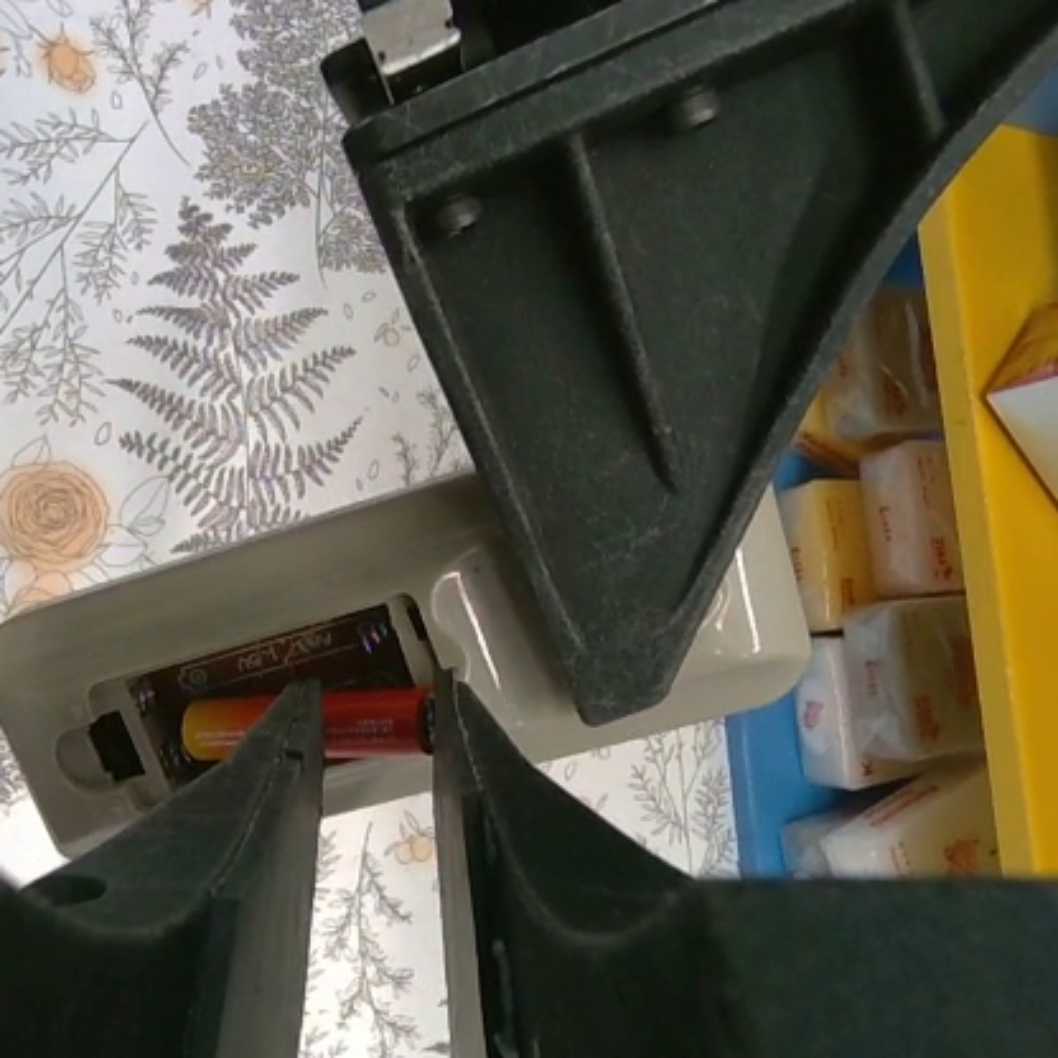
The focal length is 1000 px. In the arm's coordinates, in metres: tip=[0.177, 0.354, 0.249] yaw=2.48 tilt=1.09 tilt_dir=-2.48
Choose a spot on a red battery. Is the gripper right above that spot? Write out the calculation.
Red battery: at (364, 718)
Spot straight below the gripper: (375, 701)
Offset right in the image ≈ -0.002 m
Offset up in the image ≈ -0.003 m
Image right, in the arm's axes = (cos(yaw), sin(yaw)) = (cos(2.48), sin(2.48)) = (-0.789, 0.614)
Image up, in the arm's axes = (-sin(yaw), cos(yaw)) = (-0.614, -0.789)
Move = offset right · image right + offset up · image up = -0.002 · (-0.789, 0.614) + (-0.003) · (-0.614, -0.789) = (0.003, 0.001) m
New position = tip + move = (0.177, 0.354) + (0.003, 0.001) = (0.180, 0.355) m
Distance to move = √(0.003² + 0.001²) = 0.003 m
Lined up (within 0.02 m)? 0.003 < 0.02, so yes
